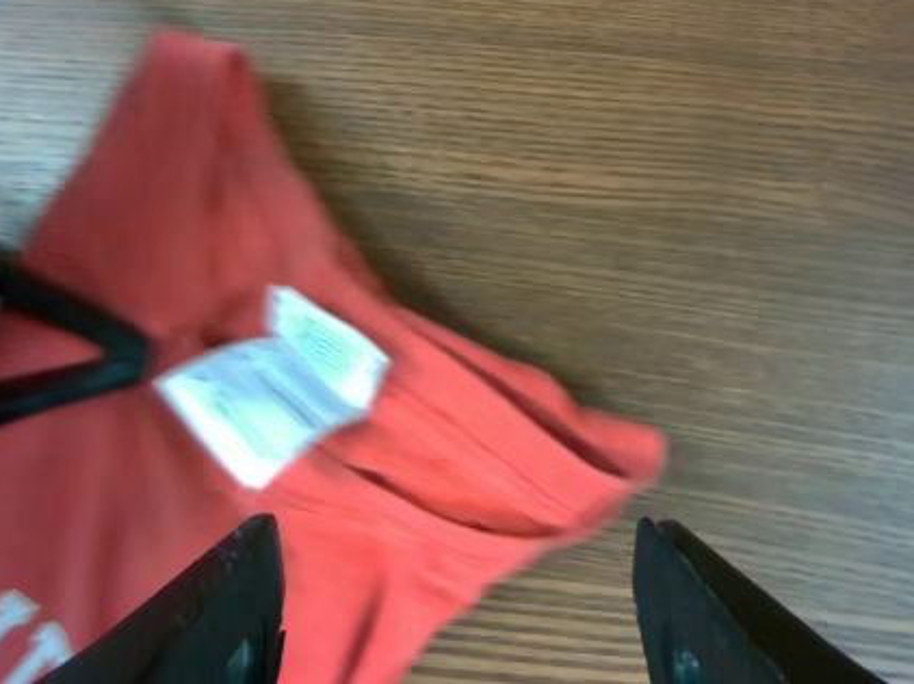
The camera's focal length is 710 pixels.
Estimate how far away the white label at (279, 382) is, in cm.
21.8
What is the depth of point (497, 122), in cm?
23.0
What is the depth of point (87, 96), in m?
0.24
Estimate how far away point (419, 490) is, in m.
0.21
